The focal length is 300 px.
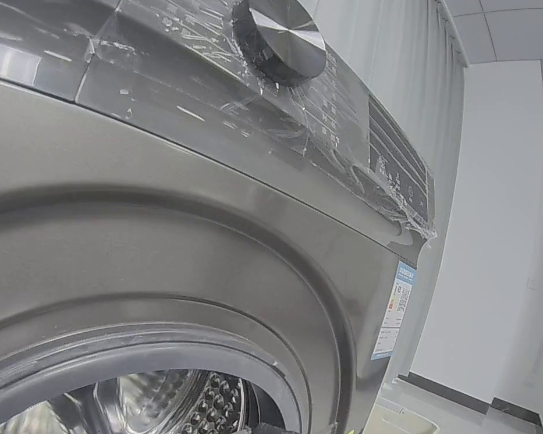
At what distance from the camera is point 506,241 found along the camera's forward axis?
1.96m

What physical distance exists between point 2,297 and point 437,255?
2563mm

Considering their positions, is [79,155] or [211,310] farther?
[211,310]

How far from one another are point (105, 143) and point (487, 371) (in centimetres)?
262.5

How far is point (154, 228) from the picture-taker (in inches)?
5.62

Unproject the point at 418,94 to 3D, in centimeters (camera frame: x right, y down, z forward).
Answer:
(87.1, -74.8, 168.5)

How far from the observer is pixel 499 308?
6.117 feet

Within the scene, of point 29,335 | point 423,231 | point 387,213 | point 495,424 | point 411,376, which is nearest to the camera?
point 29,335

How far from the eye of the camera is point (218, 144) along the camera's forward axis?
15.1cm

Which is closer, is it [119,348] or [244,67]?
[119,348]

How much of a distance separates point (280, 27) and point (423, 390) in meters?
2.68

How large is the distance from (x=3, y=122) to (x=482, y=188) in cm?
274.0

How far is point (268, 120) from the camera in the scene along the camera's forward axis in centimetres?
16.9

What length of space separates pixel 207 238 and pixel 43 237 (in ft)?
0.27

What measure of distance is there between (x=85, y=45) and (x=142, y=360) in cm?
14.8

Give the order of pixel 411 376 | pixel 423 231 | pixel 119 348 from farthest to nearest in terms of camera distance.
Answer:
pixel 411 376
pixel 423 231
pixel 119 348

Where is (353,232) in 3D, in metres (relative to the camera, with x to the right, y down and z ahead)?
(0.067, 0.012, 0.244)

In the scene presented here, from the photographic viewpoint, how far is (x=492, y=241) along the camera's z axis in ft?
6.65

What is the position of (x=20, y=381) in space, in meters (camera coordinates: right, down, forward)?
(-0.110, 0.068, 0.092)

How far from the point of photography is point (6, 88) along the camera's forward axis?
8.6 cm

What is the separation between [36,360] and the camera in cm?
9.9

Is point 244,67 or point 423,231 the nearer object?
point 244,67

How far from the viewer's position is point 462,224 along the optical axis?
7.223ft
